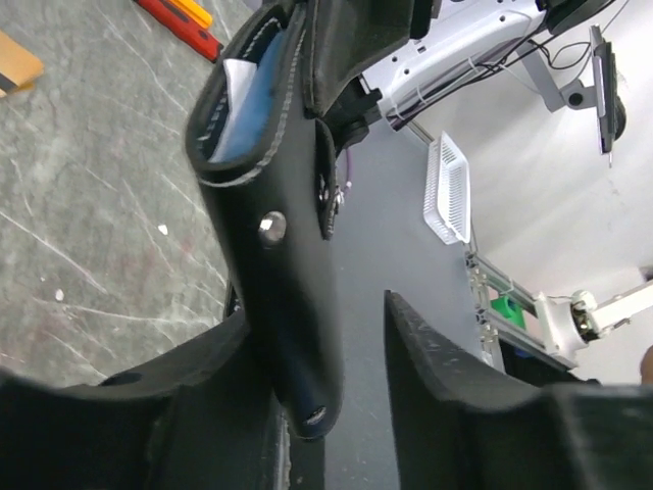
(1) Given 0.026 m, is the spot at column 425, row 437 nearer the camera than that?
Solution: no
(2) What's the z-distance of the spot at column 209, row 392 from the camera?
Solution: ~6.8 cm
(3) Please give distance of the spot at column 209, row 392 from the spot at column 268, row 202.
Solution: ~3.1 cm
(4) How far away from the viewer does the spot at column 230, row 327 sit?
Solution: ~10.6 cm
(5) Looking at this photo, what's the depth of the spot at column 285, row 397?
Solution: ~10.8 cm
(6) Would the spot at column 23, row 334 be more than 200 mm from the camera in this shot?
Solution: yes
